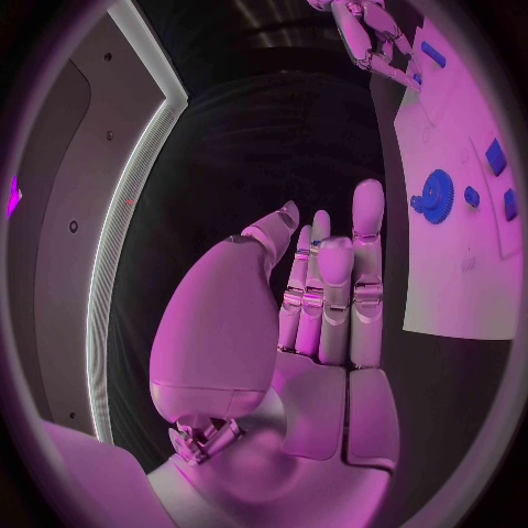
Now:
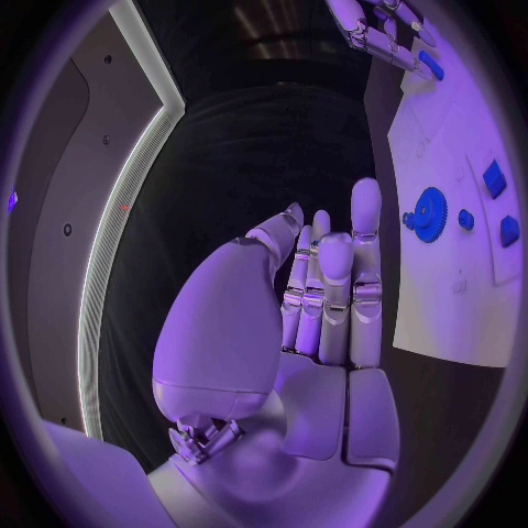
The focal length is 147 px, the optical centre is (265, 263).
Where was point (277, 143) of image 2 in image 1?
[283, 131]
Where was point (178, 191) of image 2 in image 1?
[184, 183]
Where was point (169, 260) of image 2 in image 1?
[177, 251]
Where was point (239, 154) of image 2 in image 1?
[244, 143]
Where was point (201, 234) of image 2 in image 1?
[208, 224]
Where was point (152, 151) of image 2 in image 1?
[156, 145]
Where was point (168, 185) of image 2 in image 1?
[174, 177]
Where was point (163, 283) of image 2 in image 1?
[171, 274]
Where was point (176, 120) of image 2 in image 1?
[179, 112]
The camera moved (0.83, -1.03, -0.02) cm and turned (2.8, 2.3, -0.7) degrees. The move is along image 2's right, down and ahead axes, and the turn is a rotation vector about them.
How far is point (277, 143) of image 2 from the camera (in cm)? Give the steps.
Match in image 1: (283, 131)
Lens distortion: too large to triangulate
Estimated depth ≈ 70.1 cm
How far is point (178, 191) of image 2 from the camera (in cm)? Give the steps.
Match in image 1: (184, 183)
Lens distortion: too large to triangulate
Estimated depth ≈ 80.8 cm
